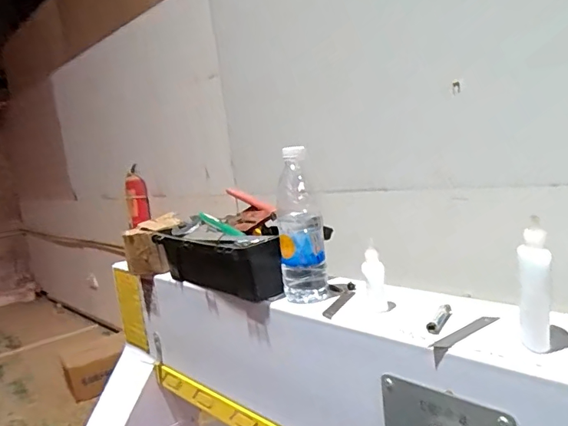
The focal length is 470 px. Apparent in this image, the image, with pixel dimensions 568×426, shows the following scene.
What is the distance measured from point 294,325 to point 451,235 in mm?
1421

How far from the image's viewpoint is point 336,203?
2197 millimetres

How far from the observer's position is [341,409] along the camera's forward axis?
2.013 ft

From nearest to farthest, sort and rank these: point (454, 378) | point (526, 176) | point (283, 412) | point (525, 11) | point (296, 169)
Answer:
point (454, 378) < point (296, 169) < point (283, 412) < point (525, 11) < point (526, 176)

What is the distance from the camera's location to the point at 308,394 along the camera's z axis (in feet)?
2.189

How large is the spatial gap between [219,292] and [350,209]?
146.8 cm

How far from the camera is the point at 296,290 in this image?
0.675 metres

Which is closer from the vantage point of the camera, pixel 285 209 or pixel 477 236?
pixel 285 209

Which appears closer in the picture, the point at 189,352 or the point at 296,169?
the point at 296,169

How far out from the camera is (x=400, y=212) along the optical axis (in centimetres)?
208.7

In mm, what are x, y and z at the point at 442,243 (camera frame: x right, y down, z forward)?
(658, 128, 1926)

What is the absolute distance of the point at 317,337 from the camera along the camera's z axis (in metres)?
0.603

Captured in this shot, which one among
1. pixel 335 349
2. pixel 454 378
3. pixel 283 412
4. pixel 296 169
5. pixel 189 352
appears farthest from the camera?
pixel 189 352

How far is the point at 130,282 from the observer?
0.990 meters

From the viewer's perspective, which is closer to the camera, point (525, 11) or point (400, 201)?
point (525, 11)

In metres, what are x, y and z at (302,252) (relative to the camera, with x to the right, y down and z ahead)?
(0.026, 0.055, 0.643)

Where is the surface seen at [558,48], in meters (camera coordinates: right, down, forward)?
(0.927, -0.554, 1.577)

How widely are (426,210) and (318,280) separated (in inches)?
56.48

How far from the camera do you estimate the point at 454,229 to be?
1.866m

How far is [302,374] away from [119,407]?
590 millimetres

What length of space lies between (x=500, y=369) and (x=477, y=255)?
152.4 cm

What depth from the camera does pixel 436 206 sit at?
1.946 meters

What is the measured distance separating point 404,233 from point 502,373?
167.5 centimetres
